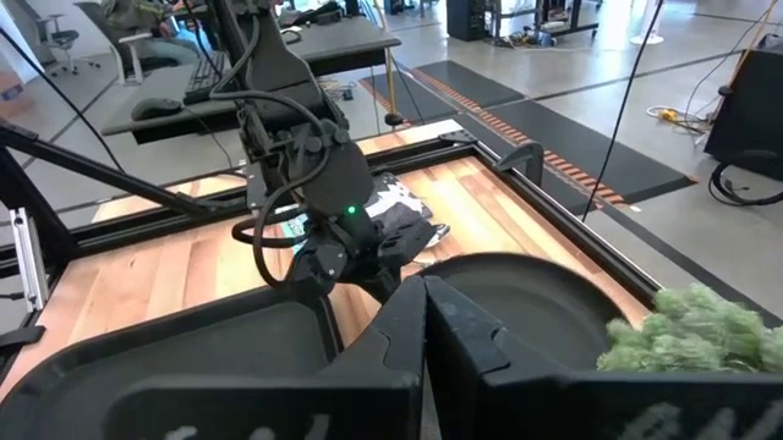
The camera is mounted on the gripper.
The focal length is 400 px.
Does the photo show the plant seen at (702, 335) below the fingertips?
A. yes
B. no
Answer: A
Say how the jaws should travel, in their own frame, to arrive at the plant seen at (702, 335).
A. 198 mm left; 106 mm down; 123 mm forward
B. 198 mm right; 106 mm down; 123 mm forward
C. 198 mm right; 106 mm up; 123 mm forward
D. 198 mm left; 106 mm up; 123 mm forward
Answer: B
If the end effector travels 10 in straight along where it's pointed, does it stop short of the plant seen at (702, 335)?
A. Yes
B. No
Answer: B
